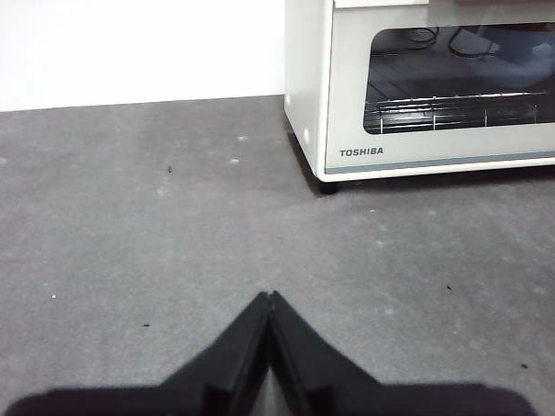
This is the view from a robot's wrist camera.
Query: Across and up/down, how far is the Toshiba toaster oven near column 353, row 120 from where the TCP is pointing?
Result: 76mm right and 24mm up
Query: Determine the axial distance between the fingertips and the Toshiba toaster oven near column 353, row 120.
Result: 279mm
